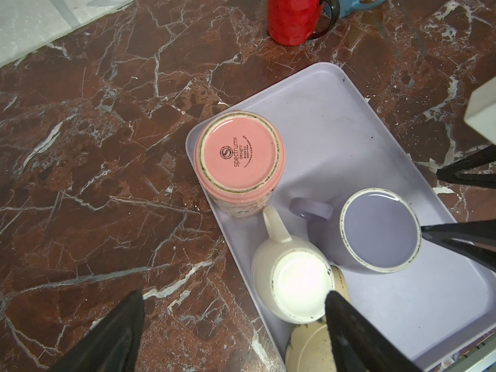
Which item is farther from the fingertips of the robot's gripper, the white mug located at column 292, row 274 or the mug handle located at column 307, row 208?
mug handle
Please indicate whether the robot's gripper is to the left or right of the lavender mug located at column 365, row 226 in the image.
left
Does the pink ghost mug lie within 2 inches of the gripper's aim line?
yes
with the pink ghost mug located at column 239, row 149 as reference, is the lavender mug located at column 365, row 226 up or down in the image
down
